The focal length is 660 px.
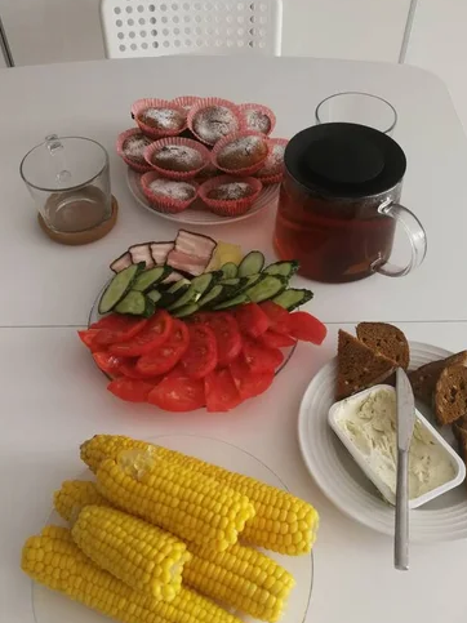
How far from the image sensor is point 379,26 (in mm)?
2088

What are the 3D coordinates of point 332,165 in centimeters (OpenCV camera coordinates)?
(14, -21, 96)

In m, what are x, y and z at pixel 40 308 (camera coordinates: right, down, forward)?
(-0.31, 0.00, 1.07)

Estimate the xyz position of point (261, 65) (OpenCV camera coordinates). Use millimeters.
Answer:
(65, -576, 1547)

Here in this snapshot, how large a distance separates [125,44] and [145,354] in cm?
112

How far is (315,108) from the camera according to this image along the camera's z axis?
1.44 m

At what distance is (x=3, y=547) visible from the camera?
79 cm

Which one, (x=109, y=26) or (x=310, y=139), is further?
(x=109, y=26)

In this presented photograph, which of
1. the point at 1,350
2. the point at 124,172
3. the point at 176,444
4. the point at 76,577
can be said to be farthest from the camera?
the point at 124,172

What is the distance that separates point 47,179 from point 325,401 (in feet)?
2.21

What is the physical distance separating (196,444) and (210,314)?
0.70ft

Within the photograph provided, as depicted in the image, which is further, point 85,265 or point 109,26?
point 109,26

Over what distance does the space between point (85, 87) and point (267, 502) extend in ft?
3.63

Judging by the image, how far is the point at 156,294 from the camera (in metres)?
0.99

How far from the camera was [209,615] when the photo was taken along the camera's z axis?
2.18 ft

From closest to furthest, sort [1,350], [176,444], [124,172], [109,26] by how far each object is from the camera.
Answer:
[176,444]
[1,350]
[124,172]
[109,26]

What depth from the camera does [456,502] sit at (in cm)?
80

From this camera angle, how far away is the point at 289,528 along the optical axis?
709mm

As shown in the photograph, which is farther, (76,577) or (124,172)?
(124,172)

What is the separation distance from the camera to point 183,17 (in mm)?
1728

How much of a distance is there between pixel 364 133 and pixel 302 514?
599 mm

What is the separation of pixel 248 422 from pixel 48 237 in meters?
0.52

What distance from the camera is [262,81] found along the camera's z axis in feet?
4.93
